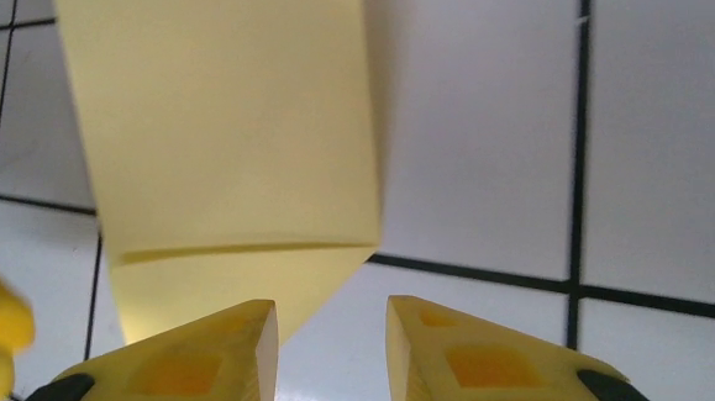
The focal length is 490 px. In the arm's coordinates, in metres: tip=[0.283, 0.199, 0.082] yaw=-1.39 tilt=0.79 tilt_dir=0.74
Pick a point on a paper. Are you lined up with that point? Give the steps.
Paper: pixel (221, 89)
Spot straight below the gripper: (435, 286)
Error right in the image ≈ -0.061 m
Error up in the image ≈ 0.066 m
Image right, in the arm's axes = (cos(yaw), sin(yaw)) = (cos(-1.39), sin(-1.39)) = (0.180, -0.984)
Image up, in the arm's axes = (-sin(yaw), cos(yaw)) = (0.984, 0.180)
Move = error right × image right + error up × image up = -0.061 × (0.180, -0.984) + 0.066 × (0.984, 0.180) = (0.054, 0.072) m
Goal = tip + move = (0.283, 0.199) + (0.054, 0.072) = (0.337, 0.271) m
Distance to move = √(0.054² + 0.072²) = 0.090 m
Lined up (within 0.02 m)? 0.090 ≥ 0.02, so no
